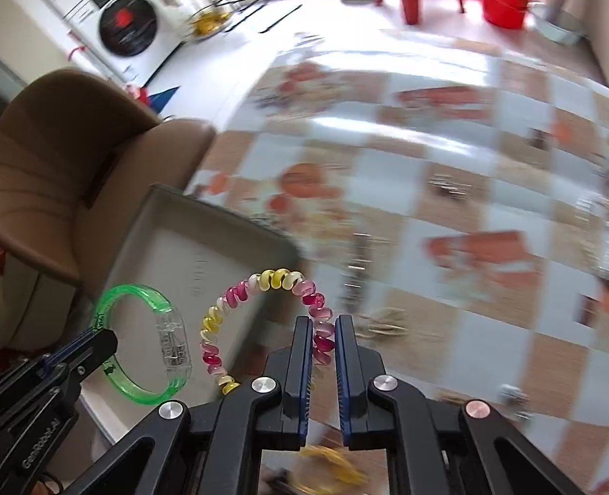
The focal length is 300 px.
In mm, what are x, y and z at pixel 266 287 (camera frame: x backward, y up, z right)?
(-136, -18, -17)

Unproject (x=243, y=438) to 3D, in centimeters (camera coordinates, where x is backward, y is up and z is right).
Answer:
(-5.6, -4.2, -1.4)

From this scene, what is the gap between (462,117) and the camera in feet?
0.867

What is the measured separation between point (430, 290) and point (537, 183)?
0.152 metres

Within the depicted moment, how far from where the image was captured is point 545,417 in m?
0.155

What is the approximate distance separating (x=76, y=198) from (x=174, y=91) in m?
1.175

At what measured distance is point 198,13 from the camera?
170.6 cm

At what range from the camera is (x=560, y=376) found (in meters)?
0.162

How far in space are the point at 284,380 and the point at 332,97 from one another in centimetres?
33.2

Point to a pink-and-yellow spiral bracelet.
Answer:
(255, 307)

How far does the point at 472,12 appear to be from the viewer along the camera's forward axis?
106.0 cm

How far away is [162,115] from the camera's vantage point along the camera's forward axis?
148.4 centimetres

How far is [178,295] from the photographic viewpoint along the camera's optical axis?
299 mm

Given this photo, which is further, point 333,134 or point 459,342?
point 333,134

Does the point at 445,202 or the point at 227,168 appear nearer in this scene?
the point at 445,202

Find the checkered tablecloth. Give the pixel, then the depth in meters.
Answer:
[476,219], 0.231 meters

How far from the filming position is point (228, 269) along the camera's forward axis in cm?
28.9

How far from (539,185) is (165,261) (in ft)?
1.317

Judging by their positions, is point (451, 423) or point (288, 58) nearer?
point (451, 423)
